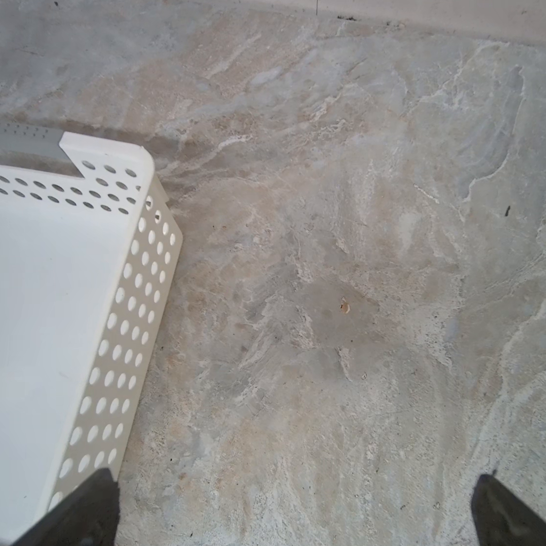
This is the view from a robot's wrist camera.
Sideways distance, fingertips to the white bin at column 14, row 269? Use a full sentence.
Relative to the jaws, the side-to-side position of the white bin at column 14, row 269 is 0.253 metres left.

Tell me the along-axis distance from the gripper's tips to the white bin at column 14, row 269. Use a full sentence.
The approach-axis offset between the TCP and the white bin at column 14, row 269 is 0.191 metres.

